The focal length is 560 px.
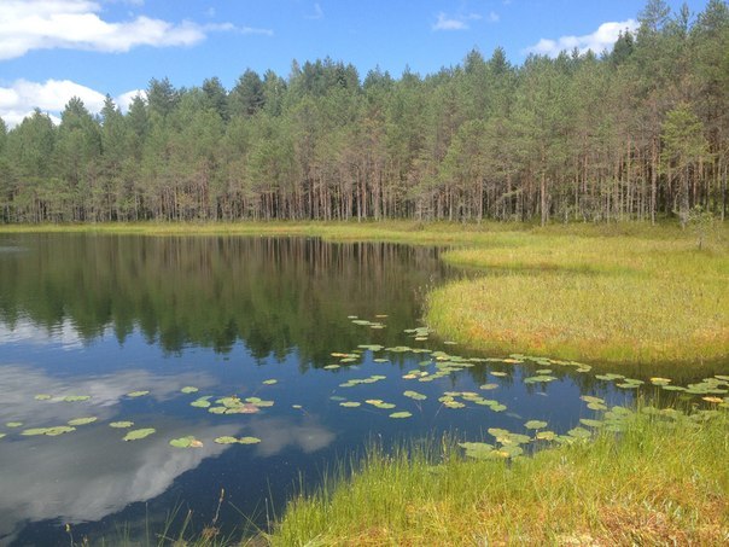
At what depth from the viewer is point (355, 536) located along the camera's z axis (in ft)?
22.3

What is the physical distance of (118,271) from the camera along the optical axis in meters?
42.4

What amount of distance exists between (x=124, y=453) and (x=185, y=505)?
2.70 metres

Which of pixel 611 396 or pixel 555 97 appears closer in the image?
pixel 611 396

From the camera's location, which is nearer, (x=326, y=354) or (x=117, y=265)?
(x=326, y=354)

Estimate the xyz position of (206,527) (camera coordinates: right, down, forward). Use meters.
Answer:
(-2.38, 3.83, 8.49)

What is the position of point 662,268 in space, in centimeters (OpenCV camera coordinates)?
(1578, -26, 2978)

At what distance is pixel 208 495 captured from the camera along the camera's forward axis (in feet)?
31.2

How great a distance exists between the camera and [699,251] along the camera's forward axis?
33.6m

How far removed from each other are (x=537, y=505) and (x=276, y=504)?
423cm

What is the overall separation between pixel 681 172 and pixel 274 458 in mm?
61895

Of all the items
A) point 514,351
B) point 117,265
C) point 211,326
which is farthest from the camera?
point 117,265

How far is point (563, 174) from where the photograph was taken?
77562 millimetres

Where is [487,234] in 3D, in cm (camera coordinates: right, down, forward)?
(1388, -438, 6362)

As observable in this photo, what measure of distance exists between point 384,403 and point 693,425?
6.48 m

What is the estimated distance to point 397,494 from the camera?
7664 mm

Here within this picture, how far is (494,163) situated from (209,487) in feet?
245

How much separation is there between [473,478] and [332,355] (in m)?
10.8

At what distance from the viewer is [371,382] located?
51.3ft

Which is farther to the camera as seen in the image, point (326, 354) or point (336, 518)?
point (326, 354)

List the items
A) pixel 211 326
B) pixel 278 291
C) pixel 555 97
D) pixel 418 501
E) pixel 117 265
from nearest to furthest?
pixel 418 501 → pixel 211 326 → pixel 278 291 → pixel 117 265 → pixel 555 97

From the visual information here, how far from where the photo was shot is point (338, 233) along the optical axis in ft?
258

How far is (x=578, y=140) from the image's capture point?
72500 millimetres
